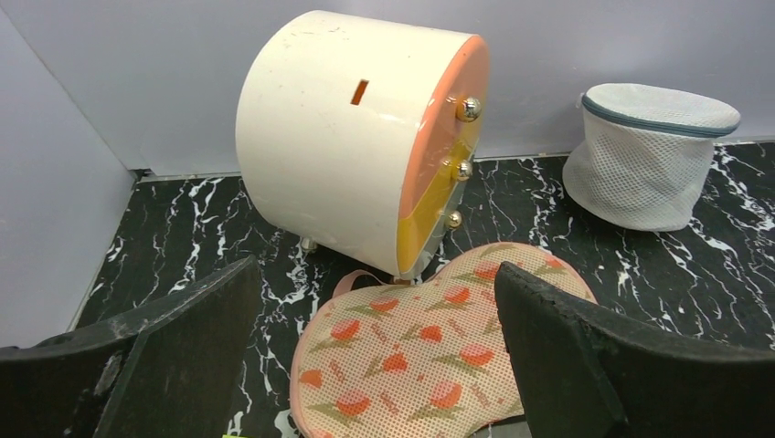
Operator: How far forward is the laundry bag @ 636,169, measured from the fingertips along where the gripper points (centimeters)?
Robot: 23.8 cm
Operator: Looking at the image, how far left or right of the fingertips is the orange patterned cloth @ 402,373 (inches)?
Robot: 0.9 in to the right
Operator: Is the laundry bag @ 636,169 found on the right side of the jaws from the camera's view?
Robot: yes
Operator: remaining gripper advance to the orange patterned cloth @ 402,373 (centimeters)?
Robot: 4.3 cm
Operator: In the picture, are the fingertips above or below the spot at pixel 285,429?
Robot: above
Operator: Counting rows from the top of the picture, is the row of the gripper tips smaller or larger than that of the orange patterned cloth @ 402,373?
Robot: smaller
